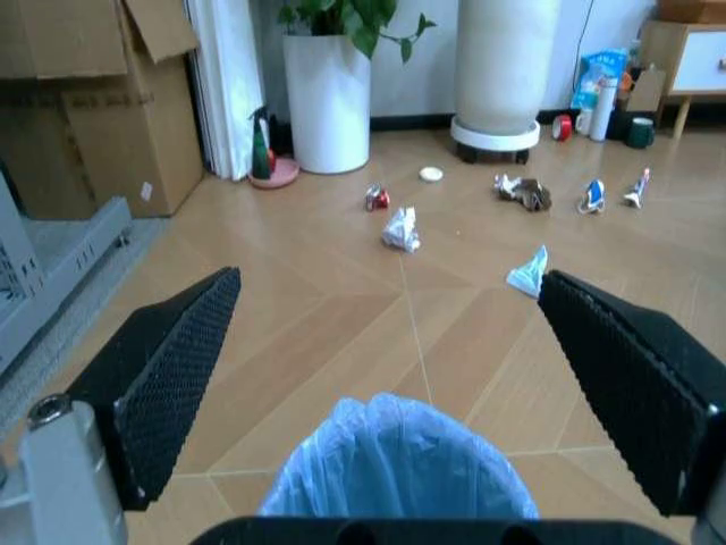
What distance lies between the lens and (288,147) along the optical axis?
6.081ft

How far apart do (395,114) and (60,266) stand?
1.60 metres

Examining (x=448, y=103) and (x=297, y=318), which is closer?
(x=297, y=318)

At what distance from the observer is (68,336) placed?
894mm

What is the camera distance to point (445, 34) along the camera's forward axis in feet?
6.23

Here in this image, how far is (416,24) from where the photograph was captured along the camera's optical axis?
73.75 inches

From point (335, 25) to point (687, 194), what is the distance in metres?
1.42

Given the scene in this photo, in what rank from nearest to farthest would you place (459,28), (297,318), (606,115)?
(297,318), (459,28), (606,115)

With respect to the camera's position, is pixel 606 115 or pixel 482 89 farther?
pixel 606 115

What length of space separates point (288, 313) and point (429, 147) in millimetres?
1193

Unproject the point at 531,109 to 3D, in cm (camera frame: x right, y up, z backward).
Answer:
(71.7, 51.9, -153.0)

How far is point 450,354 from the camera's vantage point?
81.6 cm

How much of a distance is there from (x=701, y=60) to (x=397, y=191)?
1.51 meters

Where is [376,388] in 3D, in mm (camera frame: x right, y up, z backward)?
(33, -174, -754)

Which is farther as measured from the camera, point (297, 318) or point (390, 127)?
point (390, 127)

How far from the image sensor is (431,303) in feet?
3.11

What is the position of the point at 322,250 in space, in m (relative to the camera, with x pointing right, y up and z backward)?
(-0.116, 0.059, -1.153)

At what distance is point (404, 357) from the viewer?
0.82 metres

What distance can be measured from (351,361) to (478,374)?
0.890 feet

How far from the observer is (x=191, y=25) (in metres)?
1.40

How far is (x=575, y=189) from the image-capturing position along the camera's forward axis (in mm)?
1439

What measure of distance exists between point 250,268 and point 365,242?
36.0 cm

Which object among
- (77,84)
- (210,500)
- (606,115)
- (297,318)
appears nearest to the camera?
(210,500)
